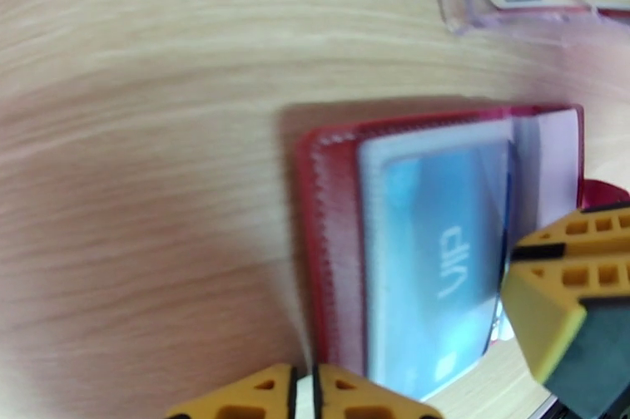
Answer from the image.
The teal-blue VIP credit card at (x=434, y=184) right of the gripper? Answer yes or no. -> yes
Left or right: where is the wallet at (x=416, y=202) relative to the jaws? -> right
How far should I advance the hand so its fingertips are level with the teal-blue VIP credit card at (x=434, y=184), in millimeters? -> 16 mm
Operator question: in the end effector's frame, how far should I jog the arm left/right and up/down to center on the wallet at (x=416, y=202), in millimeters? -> right by 26 mm, then up by 48 mm
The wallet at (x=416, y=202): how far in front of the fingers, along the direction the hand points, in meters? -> 0.013 m
